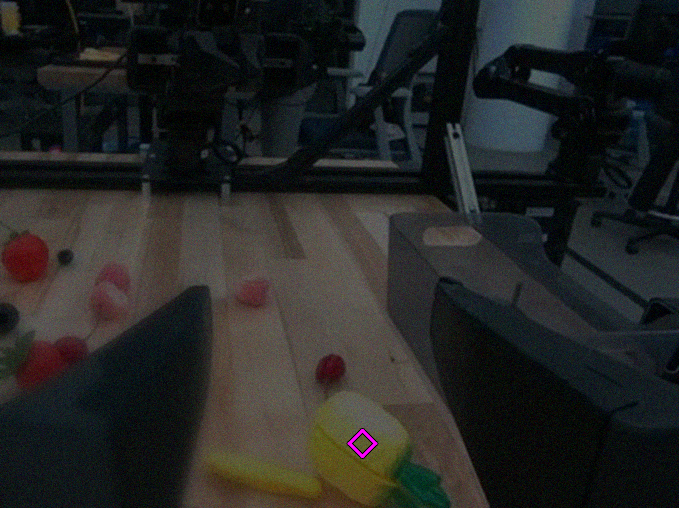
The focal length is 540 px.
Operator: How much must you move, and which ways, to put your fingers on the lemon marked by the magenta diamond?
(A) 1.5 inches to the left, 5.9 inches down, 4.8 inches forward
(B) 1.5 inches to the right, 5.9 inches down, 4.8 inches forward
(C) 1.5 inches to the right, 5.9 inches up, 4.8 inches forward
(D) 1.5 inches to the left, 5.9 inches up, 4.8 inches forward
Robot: B
